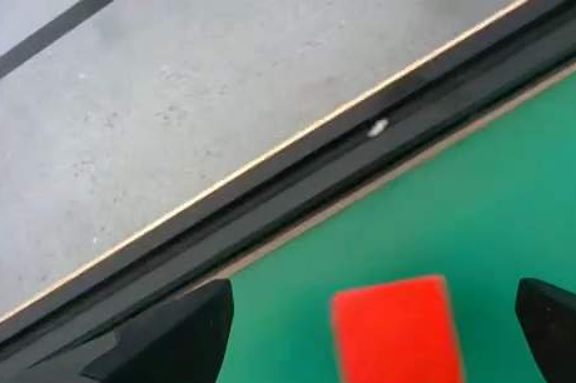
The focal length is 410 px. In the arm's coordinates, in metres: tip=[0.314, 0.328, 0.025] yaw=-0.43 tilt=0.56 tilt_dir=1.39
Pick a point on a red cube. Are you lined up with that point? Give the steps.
Red cube: at (396, 338)
Where the gripper would land: (375, 300)
Error right in the image ≈ 0.005 m
Error up in the image ≈ -0.010 m
Image right, in the arm's axes = (cos(yaw), sin(yaw)) = (cos(-0.43), sin(-0.43)) = (0.909, -0.417)
Image up, in the arm's axes = (-sin(yaw), cos(yaw)) = (0.417, 0.909)
Move = error right × image right + error up × image up = 0.005 × (0.909, -0.417) + (-0.010) × (0.417, 0.909) = (0.000, -0.011) m
Goal = tip + move = (0.314, 0.328) + (0.000, -0.011) = (0.314, 0.317) m
Distance to move = √(0.000² + (-0.011)²) = 0.011 m
Lined up (within 0.02 m)? 0.011 < 0.02, so yes
